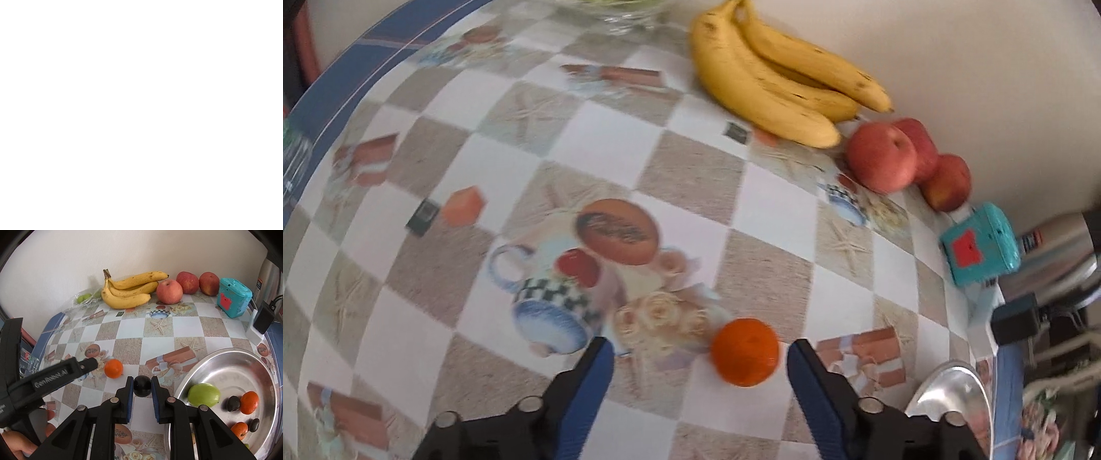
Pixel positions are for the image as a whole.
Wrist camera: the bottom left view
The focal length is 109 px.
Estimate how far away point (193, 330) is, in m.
0.209
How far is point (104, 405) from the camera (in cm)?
7.1
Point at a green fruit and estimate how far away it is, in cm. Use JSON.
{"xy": [203, 395], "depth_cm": 12.0}
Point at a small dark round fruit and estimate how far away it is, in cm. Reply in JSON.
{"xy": [142, 388], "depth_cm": 11.9}
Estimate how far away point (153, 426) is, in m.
0.143
